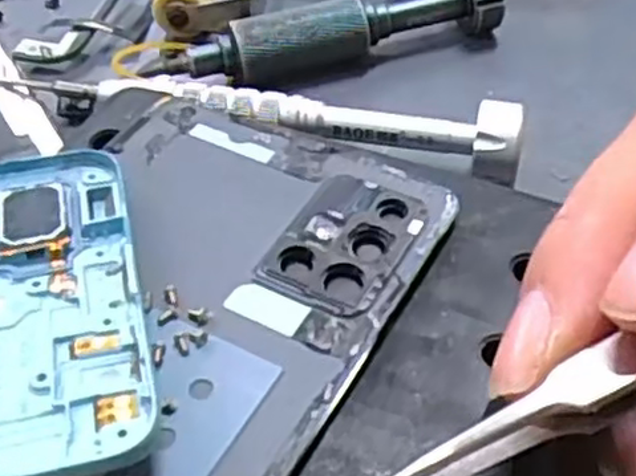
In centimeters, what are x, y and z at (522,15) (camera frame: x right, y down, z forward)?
(5.8, -6.3, 23.8)

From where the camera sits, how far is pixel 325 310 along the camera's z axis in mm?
149

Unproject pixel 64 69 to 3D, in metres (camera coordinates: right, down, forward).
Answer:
(-0.068, -0.045, 0.228)

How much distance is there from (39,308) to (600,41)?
0.166 m

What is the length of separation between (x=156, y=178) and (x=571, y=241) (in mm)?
86

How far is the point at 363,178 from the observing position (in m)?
0.170

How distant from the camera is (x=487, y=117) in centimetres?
18.5

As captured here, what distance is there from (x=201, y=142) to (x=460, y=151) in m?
0.057

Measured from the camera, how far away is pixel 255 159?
17.8 centimetres

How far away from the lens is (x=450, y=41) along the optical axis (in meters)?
0.231

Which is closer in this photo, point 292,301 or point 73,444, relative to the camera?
point 73,444

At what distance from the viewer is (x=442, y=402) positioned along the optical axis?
139mm

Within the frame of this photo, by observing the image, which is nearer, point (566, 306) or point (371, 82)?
point (566, 306)

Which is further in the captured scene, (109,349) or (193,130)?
(193,130)

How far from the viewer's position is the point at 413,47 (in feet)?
0.759

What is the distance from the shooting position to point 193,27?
0.232 m

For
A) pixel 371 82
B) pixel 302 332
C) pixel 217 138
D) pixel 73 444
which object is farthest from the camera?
pixel 371 82

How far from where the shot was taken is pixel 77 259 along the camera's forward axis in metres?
0.151

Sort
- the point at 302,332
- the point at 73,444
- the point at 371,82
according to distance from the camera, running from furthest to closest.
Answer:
the point at 371,82
the point at 302,332
the point at 73,444

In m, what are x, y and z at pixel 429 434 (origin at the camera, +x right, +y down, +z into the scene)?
(0.017, 0.031, 0.135)

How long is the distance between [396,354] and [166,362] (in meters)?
0.038
